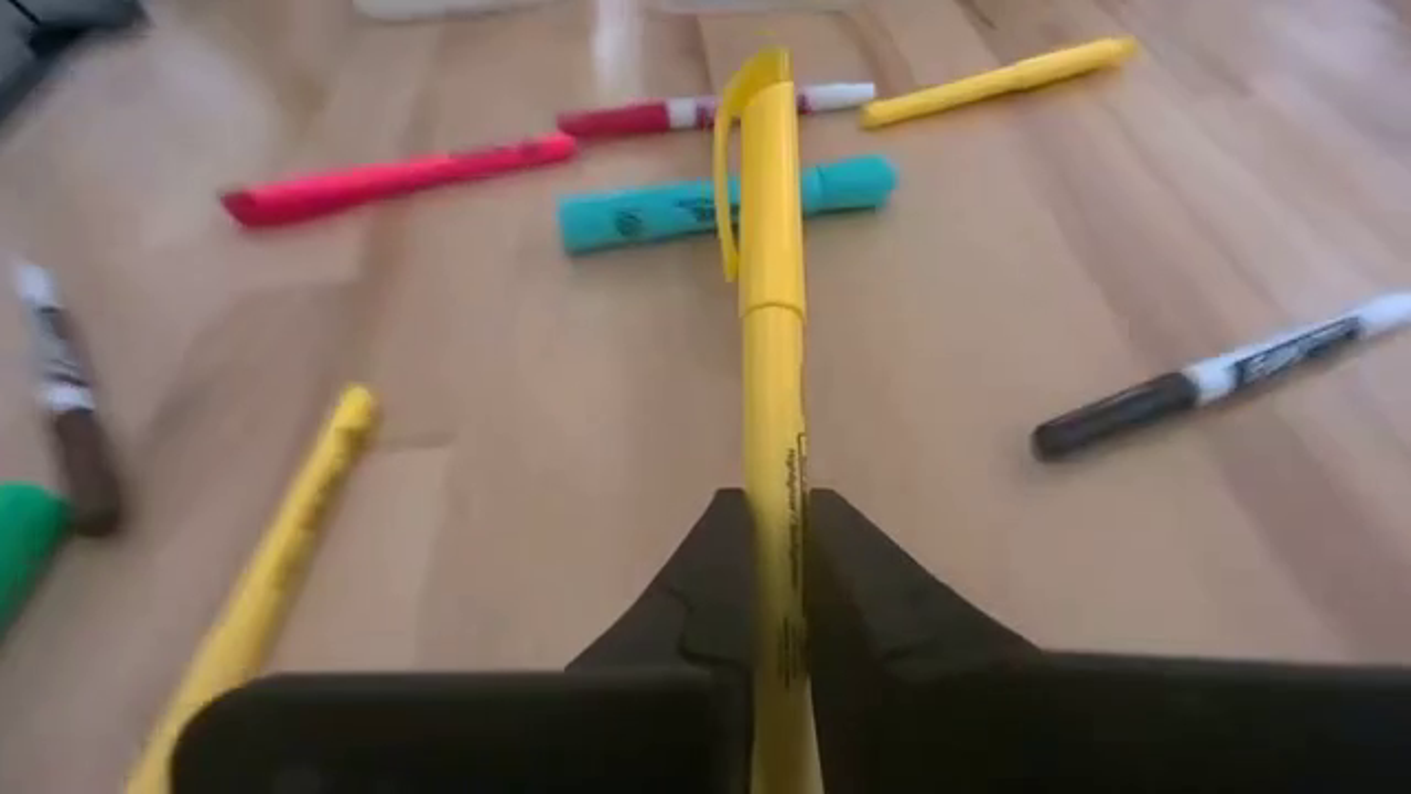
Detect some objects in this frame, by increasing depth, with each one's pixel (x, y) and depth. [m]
brown marker: [93, 490]; 0.188 m
black marker: [1224, 376]; 0.194 m
teal highlighter: [587, 223]; 0.244 m
red marker: [307, 197]; 0.269 m
red marker: [655, 115]; 0.297 m

